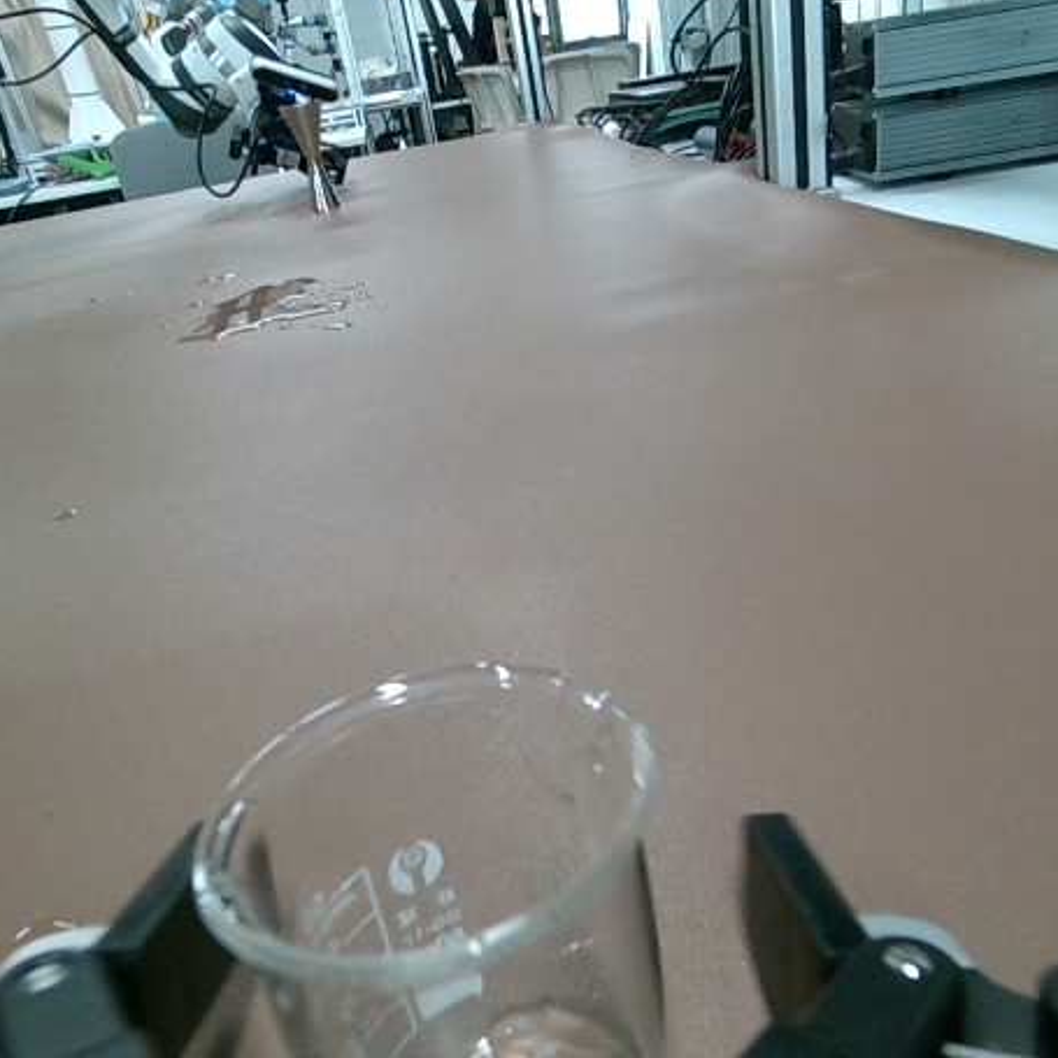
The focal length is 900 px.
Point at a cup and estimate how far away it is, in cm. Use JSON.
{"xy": [424, 870], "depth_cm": 15.5}
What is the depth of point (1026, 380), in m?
0.322
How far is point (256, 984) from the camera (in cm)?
15.2
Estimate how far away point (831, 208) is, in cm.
62.9
